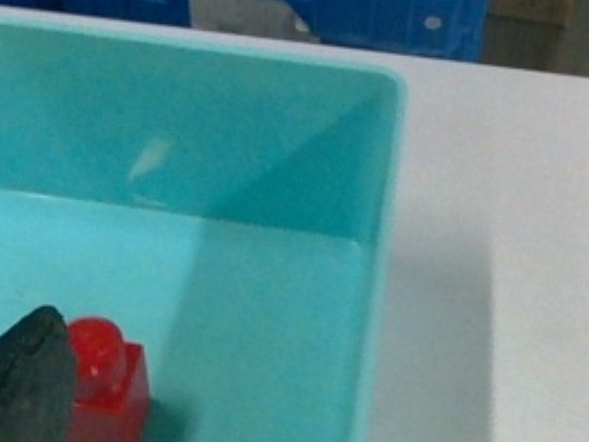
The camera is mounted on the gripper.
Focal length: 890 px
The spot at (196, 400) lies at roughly 37.2 centimetres from the camera.
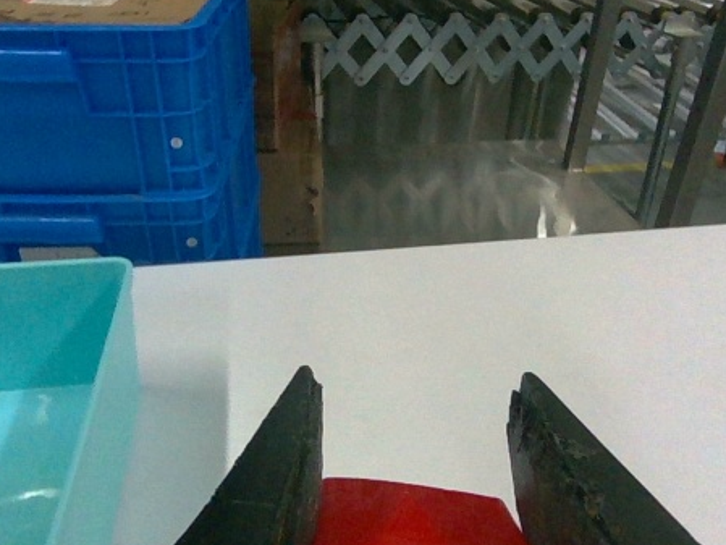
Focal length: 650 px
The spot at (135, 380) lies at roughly 42.9 centimetres from the camera.
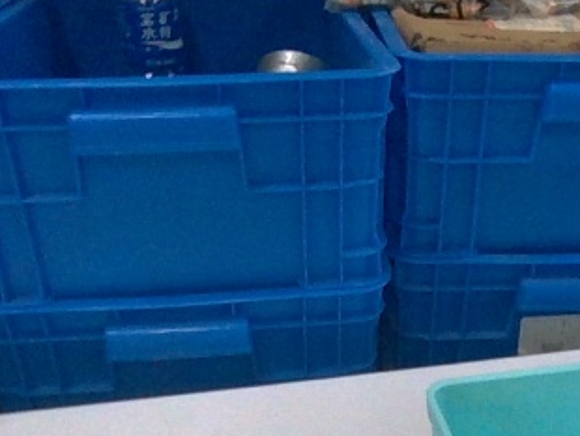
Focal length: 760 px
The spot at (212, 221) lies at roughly 53.4 centimetres from the camera.
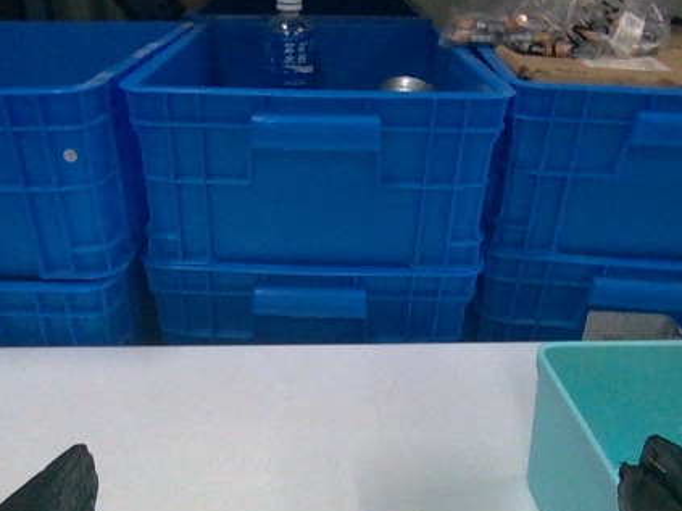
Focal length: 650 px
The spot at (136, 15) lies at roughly 132.0 centimetres from the camera.
